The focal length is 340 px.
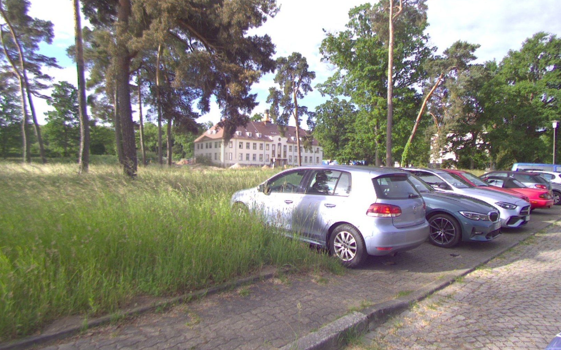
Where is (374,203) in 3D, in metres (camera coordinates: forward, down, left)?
(4.83, 0.39, -1.34)

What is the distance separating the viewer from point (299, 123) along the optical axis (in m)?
65.1

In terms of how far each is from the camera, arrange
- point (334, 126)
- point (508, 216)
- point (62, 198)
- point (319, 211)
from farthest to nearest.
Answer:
point (334, 126)
point (508, 216)
point (319, 211)
point (62, 198)

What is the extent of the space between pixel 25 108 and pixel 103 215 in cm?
4632

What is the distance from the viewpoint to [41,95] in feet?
146

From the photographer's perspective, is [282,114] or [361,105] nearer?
[361,105]

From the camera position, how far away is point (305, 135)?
63691 mm

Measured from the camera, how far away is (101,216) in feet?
13.0

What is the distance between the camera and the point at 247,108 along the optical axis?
10.7m

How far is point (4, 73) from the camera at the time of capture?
4328 cm

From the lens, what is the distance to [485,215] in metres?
6.31

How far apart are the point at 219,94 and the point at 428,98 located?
161 feet

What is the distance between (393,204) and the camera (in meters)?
4.92

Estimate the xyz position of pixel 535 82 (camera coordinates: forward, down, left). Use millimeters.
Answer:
(59333, -15895, -45587)

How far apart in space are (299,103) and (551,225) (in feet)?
188

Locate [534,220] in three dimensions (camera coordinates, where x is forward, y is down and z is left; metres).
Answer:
(9.96, 1.30, -7.53)

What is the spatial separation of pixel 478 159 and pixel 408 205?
7183cm

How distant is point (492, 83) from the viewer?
5644cm

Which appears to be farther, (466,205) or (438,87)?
(438,87)

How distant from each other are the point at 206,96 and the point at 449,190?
941cm

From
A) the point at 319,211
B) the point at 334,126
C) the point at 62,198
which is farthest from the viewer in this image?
the point at 334,126

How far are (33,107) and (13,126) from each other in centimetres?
5703

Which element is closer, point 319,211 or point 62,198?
point 62,198
